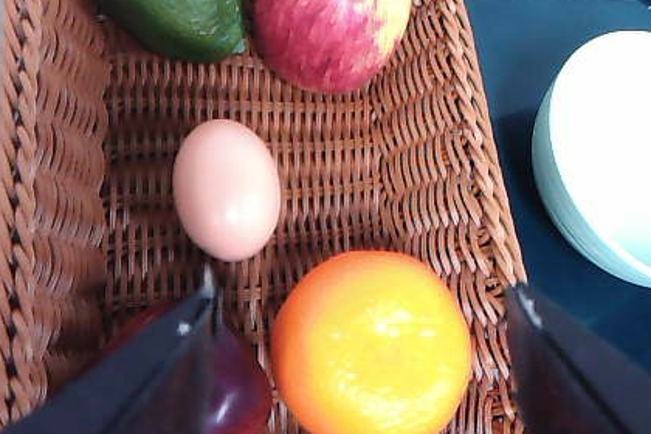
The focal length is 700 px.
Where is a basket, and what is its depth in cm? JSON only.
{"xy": [386, 165], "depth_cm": 35.1}
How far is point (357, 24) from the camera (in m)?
0.30
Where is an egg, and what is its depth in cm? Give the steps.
Pixel: (228, 185)
Endpoints: (226, 120), (226, 261)
Apparent size = 261 - 120 = 141 px
Actual size ~ 5.9 cm
Distance = focal length * actual size / apparent size = 700 * 5.9 / 141 = 29.3 cm
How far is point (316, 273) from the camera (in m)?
0.28
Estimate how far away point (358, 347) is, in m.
0.25
